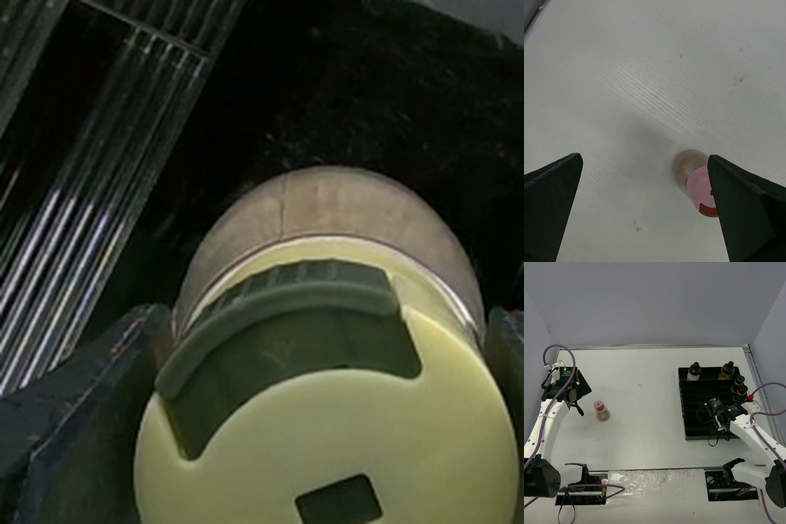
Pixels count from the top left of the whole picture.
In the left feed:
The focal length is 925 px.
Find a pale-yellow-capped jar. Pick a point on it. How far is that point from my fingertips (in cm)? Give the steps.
Where the fingertips would meet: pixel (328, 334), depth ≈ 14.9 cm
Pale-yellow-capped jar: pixel (330, 492), depth ≈ 10.4 cm
Forward = object depth - fingertip depth = 10.4 - 14.9 = -4.5 cm
Right of the fingertips ≈ 0.0 cm
Down from the fingertips ≈ 1.2 cm
Straight-line distance = √(forward² + right² + down²) = √((-4.5)² + 0.0² + 1.2²) = 4.7 cm
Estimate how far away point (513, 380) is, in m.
0.13
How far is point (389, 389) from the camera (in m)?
0.10
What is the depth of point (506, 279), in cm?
24.0
